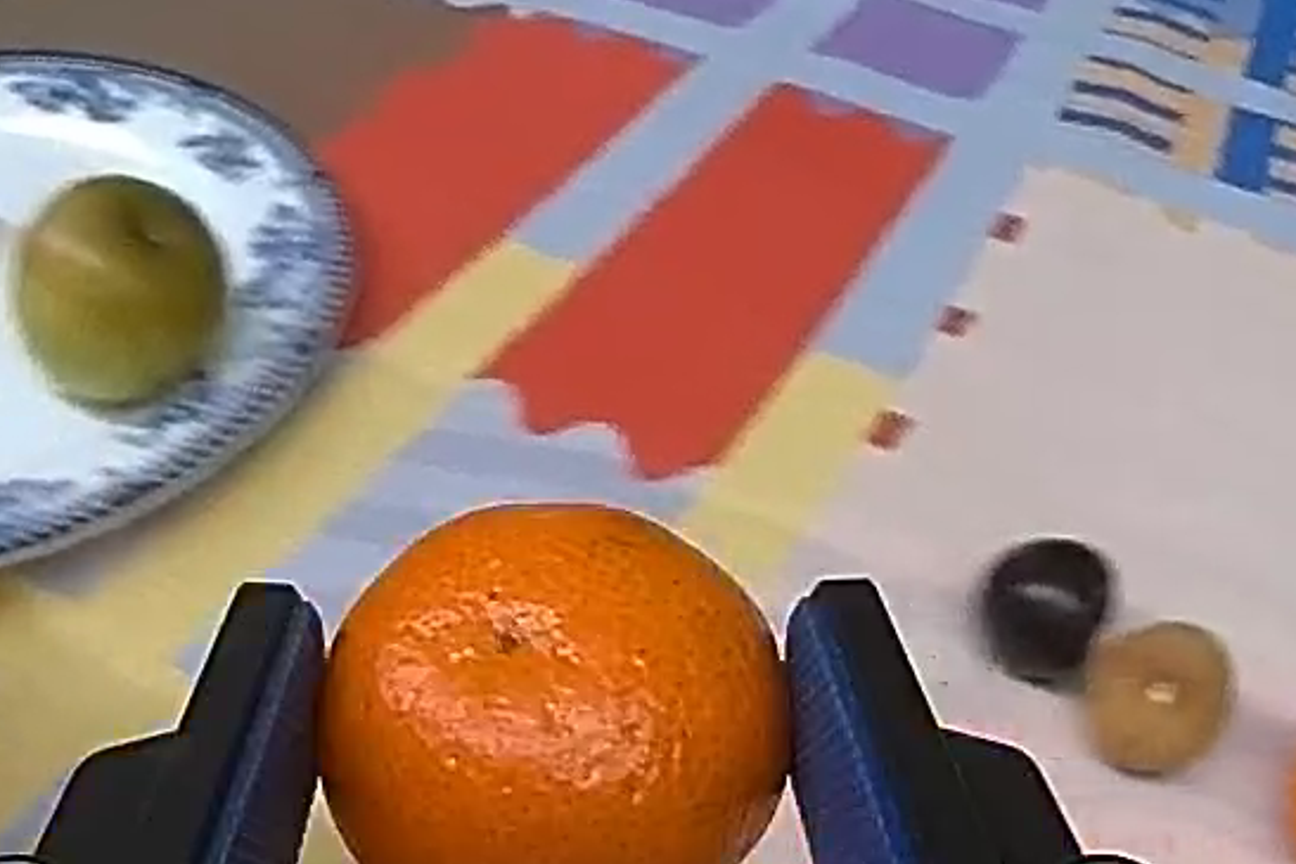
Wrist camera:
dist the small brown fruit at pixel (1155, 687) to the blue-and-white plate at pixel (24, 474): 22.4 centimetres.
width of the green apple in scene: 4.6 centimetres.
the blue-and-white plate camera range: 28.6 centimetres.
